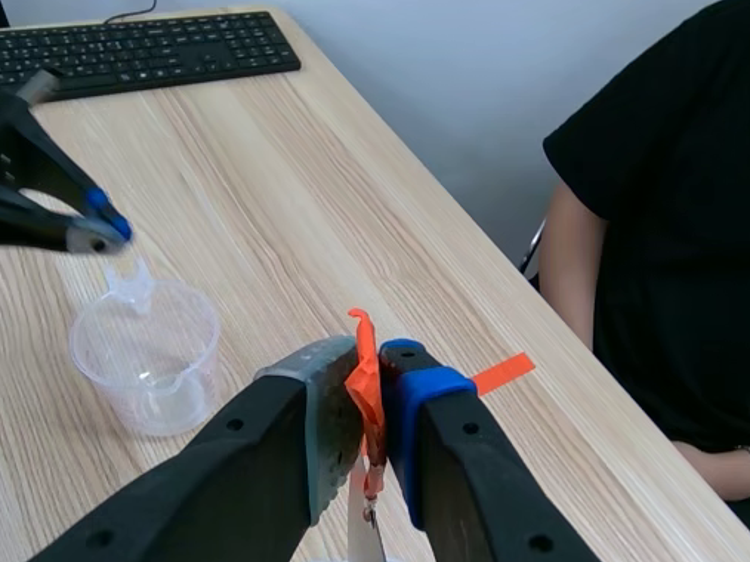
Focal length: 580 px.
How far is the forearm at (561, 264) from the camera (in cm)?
74.3
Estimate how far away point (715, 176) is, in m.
0.617
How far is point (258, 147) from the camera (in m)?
0.641
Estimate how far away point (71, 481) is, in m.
0.403
